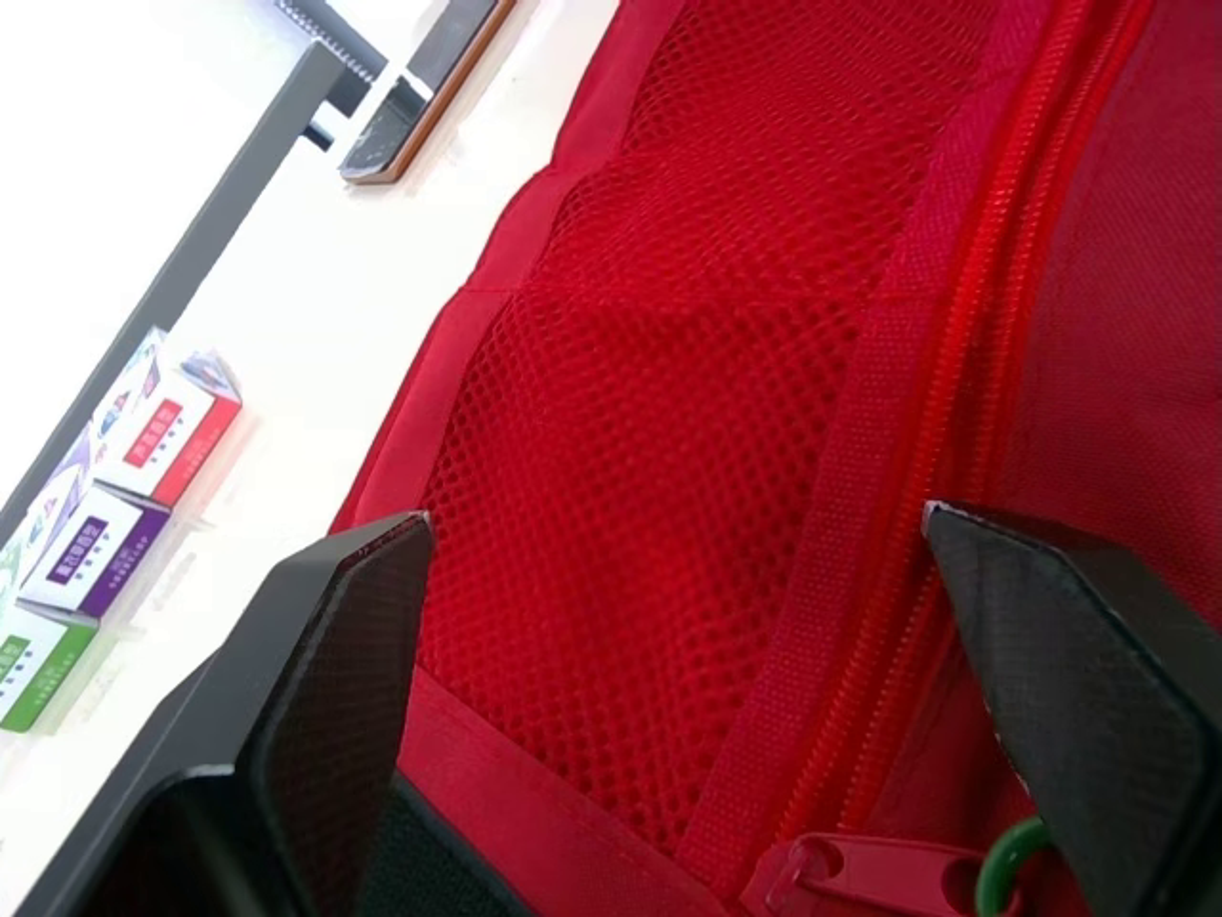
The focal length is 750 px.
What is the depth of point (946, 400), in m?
0.098
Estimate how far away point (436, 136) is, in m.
0.339
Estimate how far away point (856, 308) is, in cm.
11.2
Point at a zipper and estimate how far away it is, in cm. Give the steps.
Location: (902, 640)
Edge pixels: (908, 443), (995, 472)
Size in the image = sqrt((995 - 908)^2 + (472 - 443)^2) = 92 px
Real size ≈ 1.1 cm
Distance = focal length * real size / size in the image = 750 * 1.1 / 92 = 9.0 cm
